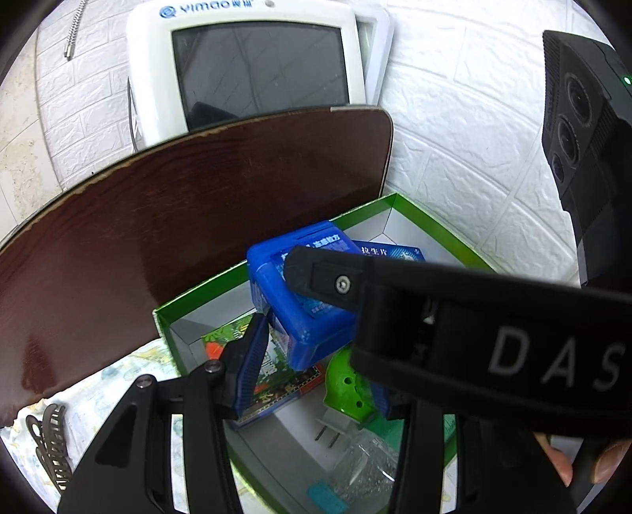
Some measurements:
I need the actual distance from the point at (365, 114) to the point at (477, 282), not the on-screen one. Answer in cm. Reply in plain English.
21.8 cm
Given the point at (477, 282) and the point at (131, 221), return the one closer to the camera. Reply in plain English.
The point at (477, 282).
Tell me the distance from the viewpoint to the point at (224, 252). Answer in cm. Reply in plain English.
That's 22.2 cm.
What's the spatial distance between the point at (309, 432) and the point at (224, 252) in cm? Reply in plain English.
approx 18.8 cm
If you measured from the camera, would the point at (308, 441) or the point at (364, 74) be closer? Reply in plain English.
That's the point at (308, 441).
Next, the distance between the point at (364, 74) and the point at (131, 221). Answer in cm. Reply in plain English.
My estimate is 28.7 cm.
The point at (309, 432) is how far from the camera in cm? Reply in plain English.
Depth: 17.8 cm.
